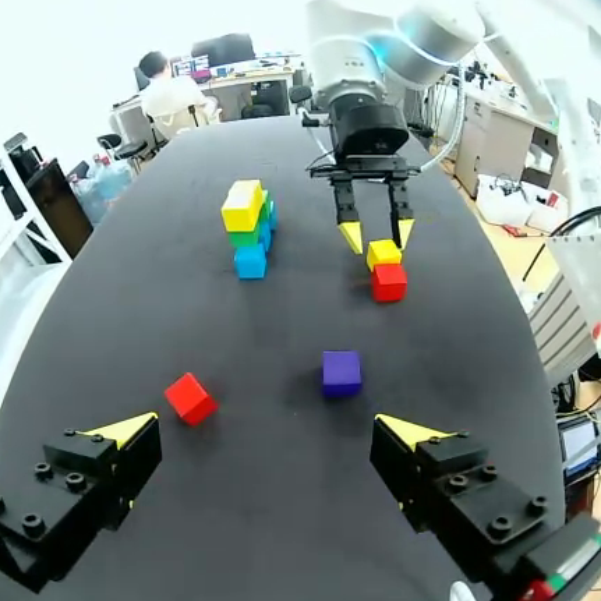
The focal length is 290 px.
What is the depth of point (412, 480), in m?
0.07
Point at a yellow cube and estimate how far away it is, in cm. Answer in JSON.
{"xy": [243, 204], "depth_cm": 29.1}
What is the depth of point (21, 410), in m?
0.27
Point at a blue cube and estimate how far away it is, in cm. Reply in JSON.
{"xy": [248, 257], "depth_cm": 32.6}
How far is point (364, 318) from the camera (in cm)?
29.4
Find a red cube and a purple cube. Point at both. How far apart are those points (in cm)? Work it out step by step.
Red cube: at (193, 403), depth ≈ 23.2 cm
Purple cube: at (342, 375), depth ≈ 22.9 cm
Gap across the image ≈ 12.5 cm
Depth gap = 23.2 - 22.9 = 0.3 cm
Total distance = √(gap across the image² + depth gap²) = √(12.5² + 0.3²) = 12.5 cm
